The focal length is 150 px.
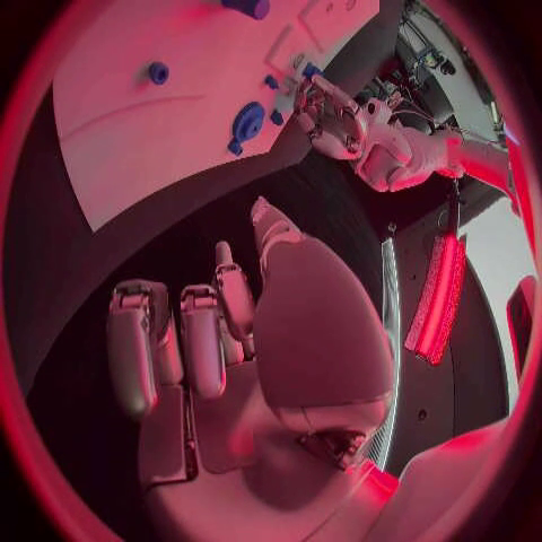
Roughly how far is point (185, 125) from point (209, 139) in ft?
0.18

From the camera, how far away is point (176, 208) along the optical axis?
0.26m

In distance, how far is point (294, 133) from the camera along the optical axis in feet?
1.27

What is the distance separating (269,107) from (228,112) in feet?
0.31

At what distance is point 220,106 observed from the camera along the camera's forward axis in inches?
5.80

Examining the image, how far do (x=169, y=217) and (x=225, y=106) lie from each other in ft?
0.63

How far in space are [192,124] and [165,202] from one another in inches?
4.82

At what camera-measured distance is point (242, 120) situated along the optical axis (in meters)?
0.18

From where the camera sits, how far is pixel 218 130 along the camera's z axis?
0.18 m

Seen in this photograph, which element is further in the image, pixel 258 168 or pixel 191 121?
pixel 258 168

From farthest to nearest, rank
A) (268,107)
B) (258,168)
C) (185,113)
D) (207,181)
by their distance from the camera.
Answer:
(258,168)
(207,181)
(268,107)
(185,113)

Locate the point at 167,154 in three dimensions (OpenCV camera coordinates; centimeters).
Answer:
(-12.2, -11.5, 14.4)

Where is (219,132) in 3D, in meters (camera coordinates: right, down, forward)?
(-0.070, -0.164, 0.186)

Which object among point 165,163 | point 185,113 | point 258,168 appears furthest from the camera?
point 258,168

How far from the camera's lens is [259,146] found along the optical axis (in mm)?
308

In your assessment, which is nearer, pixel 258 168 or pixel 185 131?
pixel 185 131

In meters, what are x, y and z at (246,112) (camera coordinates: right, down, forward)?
(-0.029, -0.186, 0.177)

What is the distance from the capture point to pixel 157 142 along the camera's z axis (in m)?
0.12

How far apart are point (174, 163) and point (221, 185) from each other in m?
0.18

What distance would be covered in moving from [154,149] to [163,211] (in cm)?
12.3

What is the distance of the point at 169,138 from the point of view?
0.424 ft

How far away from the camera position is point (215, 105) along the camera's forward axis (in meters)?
0.14

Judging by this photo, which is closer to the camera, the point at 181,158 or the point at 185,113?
the point at 185,113
